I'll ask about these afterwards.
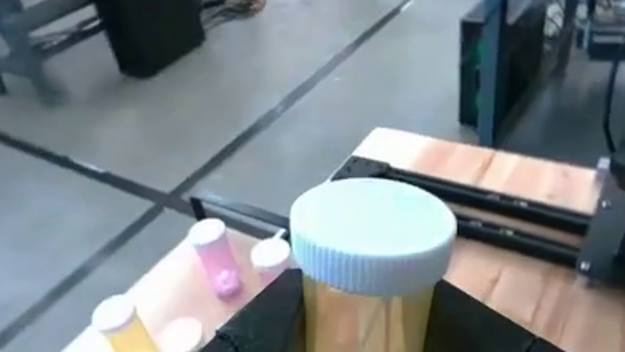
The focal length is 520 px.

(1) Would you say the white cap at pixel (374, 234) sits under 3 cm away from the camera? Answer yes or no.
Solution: no
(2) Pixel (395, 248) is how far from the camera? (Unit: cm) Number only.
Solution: 8.2
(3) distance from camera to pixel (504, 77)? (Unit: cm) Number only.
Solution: 172.8
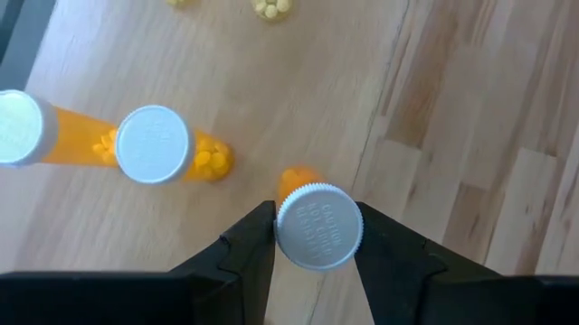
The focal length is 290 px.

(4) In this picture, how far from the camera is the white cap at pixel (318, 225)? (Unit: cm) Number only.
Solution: 8.9
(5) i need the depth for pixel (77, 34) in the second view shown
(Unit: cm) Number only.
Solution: 17.1
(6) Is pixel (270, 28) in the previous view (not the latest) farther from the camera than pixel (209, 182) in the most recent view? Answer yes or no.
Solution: yes
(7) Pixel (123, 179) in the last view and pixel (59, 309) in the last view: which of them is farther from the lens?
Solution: pixel (123, 179) in the last view
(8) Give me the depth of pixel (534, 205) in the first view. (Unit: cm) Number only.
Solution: 60.8
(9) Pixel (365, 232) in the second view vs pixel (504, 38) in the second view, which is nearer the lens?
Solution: pixel (365, 232) in the second view
